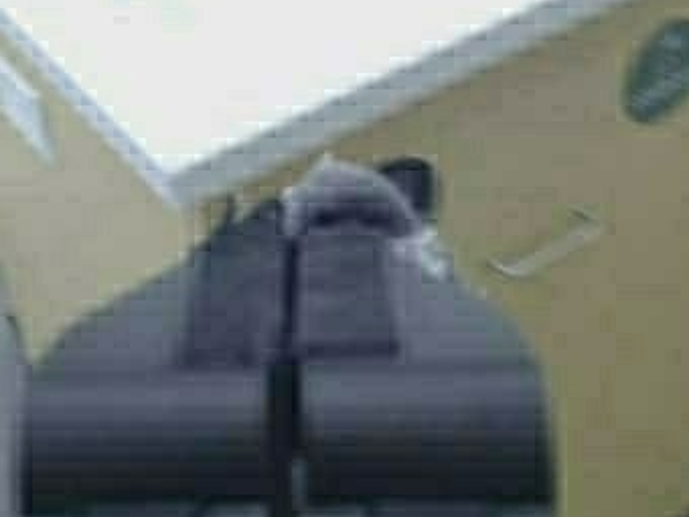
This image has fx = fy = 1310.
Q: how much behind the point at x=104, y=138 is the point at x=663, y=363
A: 403 millimetres.
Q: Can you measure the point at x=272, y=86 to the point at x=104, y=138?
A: 134 millimetres.
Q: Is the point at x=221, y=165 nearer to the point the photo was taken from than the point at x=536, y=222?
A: Yes.
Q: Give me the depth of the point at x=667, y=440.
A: 1391 millimetres.
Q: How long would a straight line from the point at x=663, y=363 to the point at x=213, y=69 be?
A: 637 millimetres.
